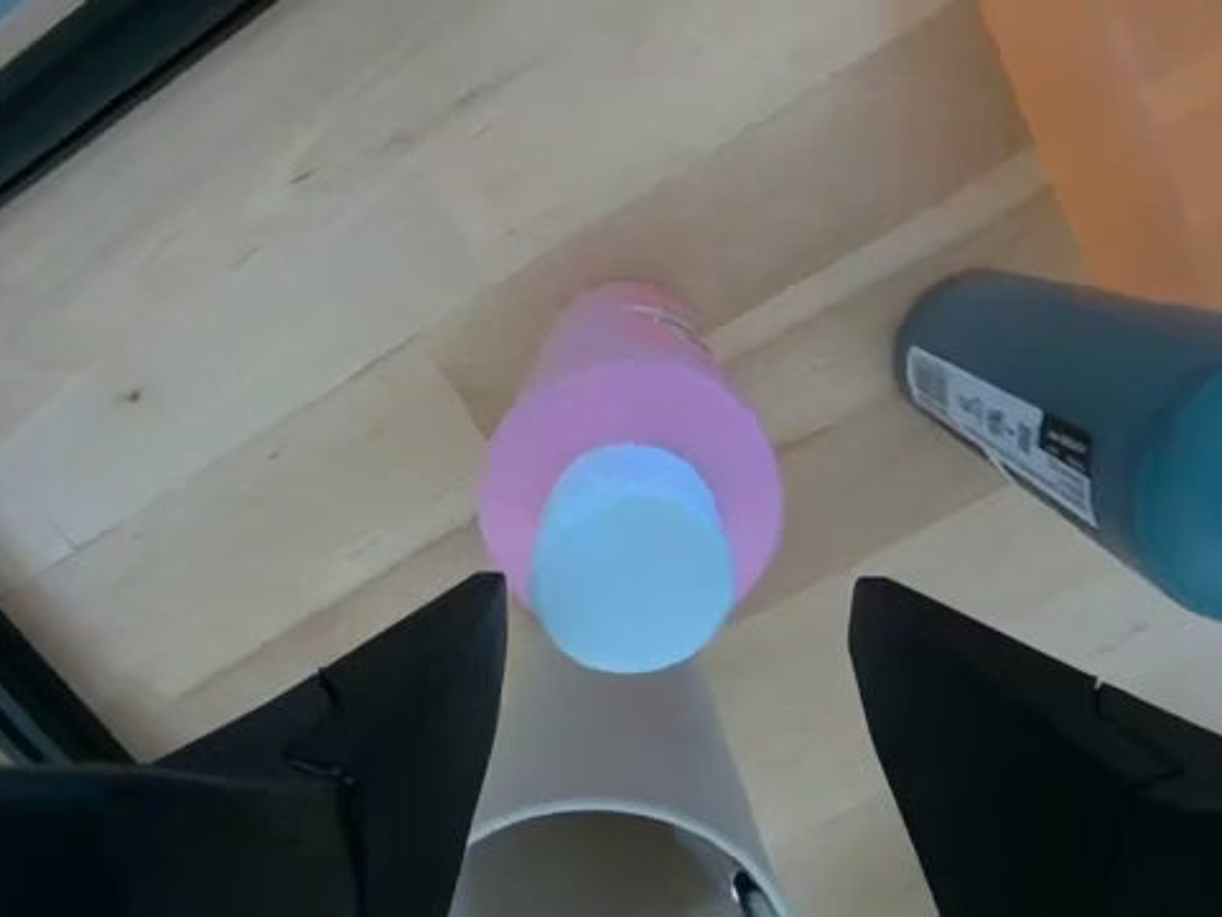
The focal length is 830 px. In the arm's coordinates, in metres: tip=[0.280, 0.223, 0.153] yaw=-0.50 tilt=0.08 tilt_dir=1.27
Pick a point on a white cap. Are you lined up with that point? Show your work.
White cap: pixel (632, 513)
Where the gripper would land: (677, 610)
Offset right in the image ≈ -0.007 m
Offset up in the image ≈ 0.015 m
Image right, in the arm's axes = (cos(yaw), sin(yaw)) = (cos(-0.50), sin(-0.50)) = (0.878, -0.479)
Image up, in the arm's axes = (-sin(yaw), cos(yaw)) = (0.479, 0.878)
Move = offset right · image right + offset up · image up = -0.007 · (0.878, -0.479) + 0.015 · (0.479, 0.878) = (0.001, 0.017) m
Target = tip + move = (0.280, 0.223) + (0.001, 0.017) = (0.281, 0.240) m
Distance to move = √(0.001² + 0.017²) = 0.017 m
Lined up (within 0.02 m)? 0.017 < 0.02, so yes
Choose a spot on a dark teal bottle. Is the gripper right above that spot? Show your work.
Dark teal bottle: pixel (1154, 434)
Where the gripper would land: (677, 610)
Offset right in the image ≈ 0.080 m
Offset up in the image ≈ 0.016 m
Image right, in the arm's axes = (cos(yaw), sin(yaw)) = (cos(-0.50), sin(-0.50)) = (0.878, -0.479)
Image up, in the arm's axes = (-sin(yaw), cos(yaw)) = (0.479, 0.878)
Move = offset right · image right + offset up · image up = 0.080 · (0.878, -0.479) + 0.016 · (0.479, 0.878) = (0.078, -0.024) m
Target = tip + move = (0.280, 0.223) + (0.078, -0.024) = (0.358, 0.199) m
Distance to move = √(0.078² + (-0.024)²) = 0.082 m
Lined up (within 0.02 m)? 0.082 ≥ 0.02, so no
